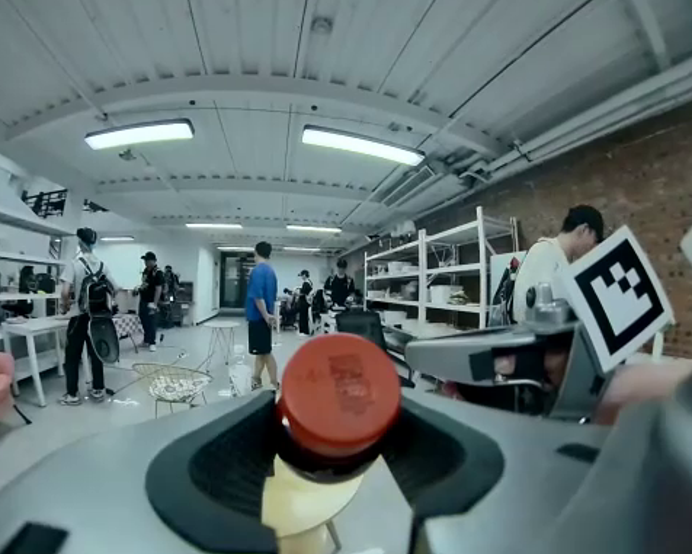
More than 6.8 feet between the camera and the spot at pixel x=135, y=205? Yep
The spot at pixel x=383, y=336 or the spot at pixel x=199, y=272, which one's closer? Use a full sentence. In this photo, of the spot at pixel x=199, y=272 and the spot at pixel x=383, y=336, the one closer to the camera is the spot at pixel x=383, y=336.
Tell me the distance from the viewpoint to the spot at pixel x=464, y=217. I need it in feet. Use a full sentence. The depth of the spot at pixel x=464, y=217 is 9.6 feet.
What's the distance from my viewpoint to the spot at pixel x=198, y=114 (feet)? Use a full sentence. Looking through the camera, the spot at pixel x=198, y=114 is about 5.3 feet away.
